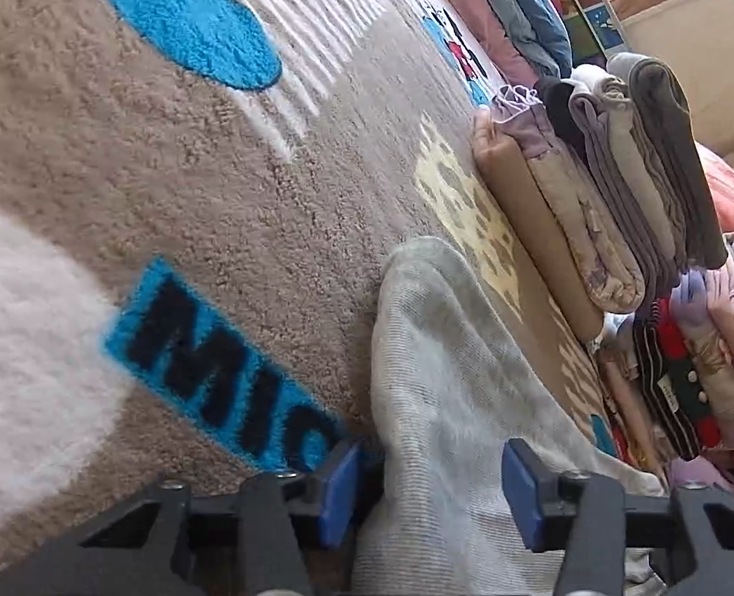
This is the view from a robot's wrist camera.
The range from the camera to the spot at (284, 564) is 6.9 cm.
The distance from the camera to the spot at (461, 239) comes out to 34.3 cm.
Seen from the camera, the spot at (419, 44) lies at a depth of 49.1 cm.
